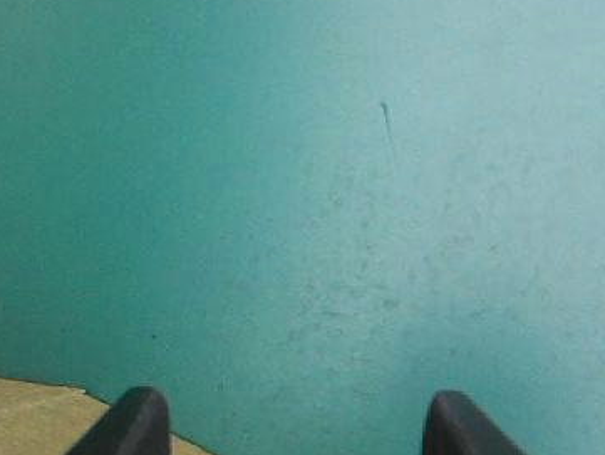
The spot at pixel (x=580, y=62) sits 0.284 metres from the camera.
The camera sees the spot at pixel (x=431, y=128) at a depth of 0.291 metres.
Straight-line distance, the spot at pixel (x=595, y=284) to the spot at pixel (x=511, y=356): 0.036 metres.
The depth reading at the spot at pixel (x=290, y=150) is 0.301 metres.
